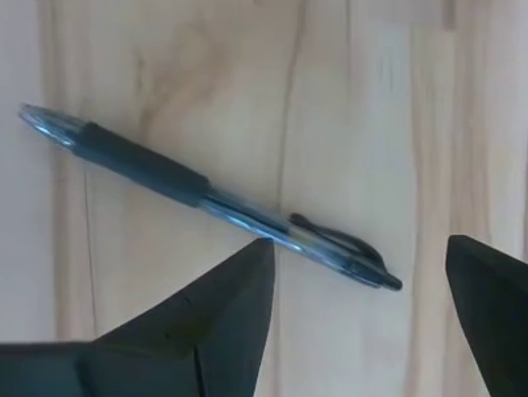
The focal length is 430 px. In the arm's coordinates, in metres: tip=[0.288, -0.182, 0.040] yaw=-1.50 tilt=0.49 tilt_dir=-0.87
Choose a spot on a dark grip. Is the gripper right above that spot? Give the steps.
Dark grip: pixel (147, 166)
Spot straight below the gripper: (291, 216)
Error right in the picture ~ -0.050 m
Error up in the picture ~ 0.020 m
Picture right, in the arm's axes = (cos(yaw), sin(yaw)) = (cos(-1.50), sin(-1.50)) = (0.071, -0.997)
Picture up, in the arm's axes = (-sin(yaw), cos(yaw)) = (0.997, 0.071)
Move = error right * picture right + error up * picture up = -0.050 * (0.071, -0.997) + 0.020 * (0.997, 0.071) = (0.016, 0.051) m
New position = tip + move = (0.288, -0.182) + (0.016, 0.051) = (0.304, -0.131) m
Length of the move = sqrt(0.016**2 + 0.051**2) = 0.053 m
Lined up (within 0.02 m)? 0.053 >= 0.02, so no
